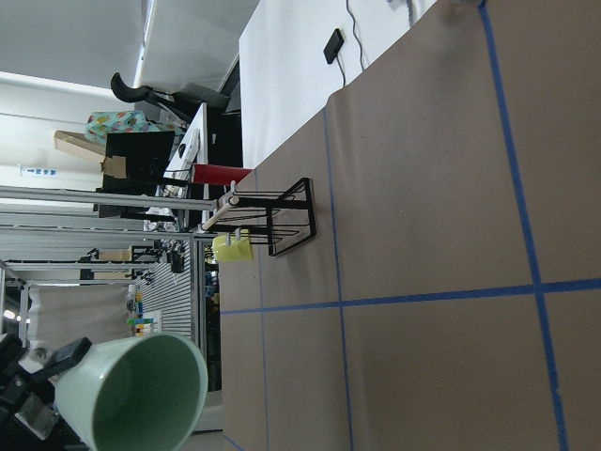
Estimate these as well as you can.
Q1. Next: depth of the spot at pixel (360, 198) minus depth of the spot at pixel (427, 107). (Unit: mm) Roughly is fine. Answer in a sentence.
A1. The depth gap between the spot at pixel (427, 107) and the farther spot at pixel (360, 198) is 142 millimetres.

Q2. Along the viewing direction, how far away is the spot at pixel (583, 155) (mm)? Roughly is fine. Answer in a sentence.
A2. From where the picture was taken, the spot at pixel (583, 155) is about 420 millimetres away.

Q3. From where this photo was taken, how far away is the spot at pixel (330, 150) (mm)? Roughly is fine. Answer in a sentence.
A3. The spot at pixel (330, 150) lies at roughly 859 millimetres from the camera.

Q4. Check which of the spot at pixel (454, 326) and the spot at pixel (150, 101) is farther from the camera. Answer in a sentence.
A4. Measured from the camera, the farther of the spot at pixel (454, 326) and the spot at pixel (150, 101) is the spot at pixel (150, 101).

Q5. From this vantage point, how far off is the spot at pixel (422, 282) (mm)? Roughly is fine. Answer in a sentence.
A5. The distance from the camera to the spot at pixel (422, 282) is 616 millimetres.

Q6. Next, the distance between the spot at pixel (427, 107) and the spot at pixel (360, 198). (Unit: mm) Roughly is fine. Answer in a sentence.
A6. The Euclidean distance from the spot at pixel (427, 107) to the spot at pixel (360, 198) measures 202 millimetres.

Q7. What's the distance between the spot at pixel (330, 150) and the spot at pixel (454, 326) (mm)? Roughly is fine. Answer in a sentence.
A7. Measured point to point, the spot at pixel (330, 150) and the spot at pixel (454, 326) are 431 millimetres apart.

